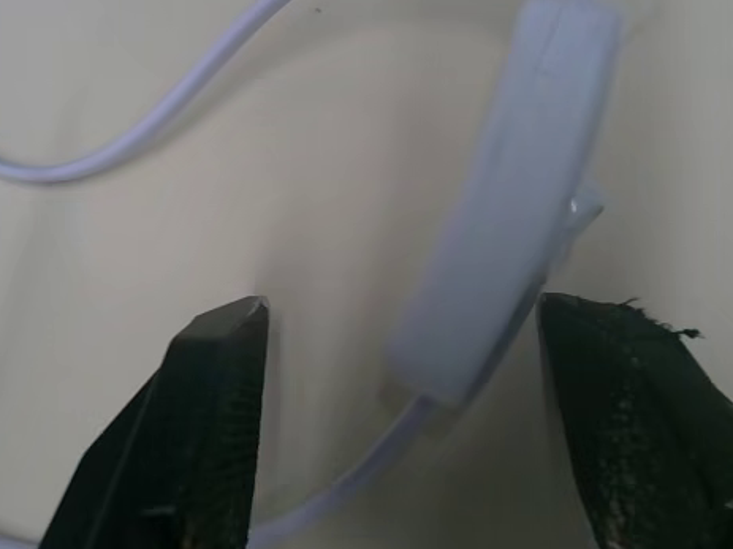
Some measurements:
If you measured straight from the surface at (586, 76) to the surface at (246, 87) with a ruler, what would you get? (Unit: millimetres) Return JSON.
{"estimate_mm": 70}
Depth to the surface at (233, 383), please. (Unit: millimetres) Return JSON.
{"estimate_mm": 81}
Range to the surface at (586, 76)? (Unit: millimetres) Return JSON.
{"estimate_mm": 83}
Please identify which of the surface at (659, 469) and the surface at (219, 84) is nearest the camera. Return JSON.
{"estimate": "surface at (659, 469)"}
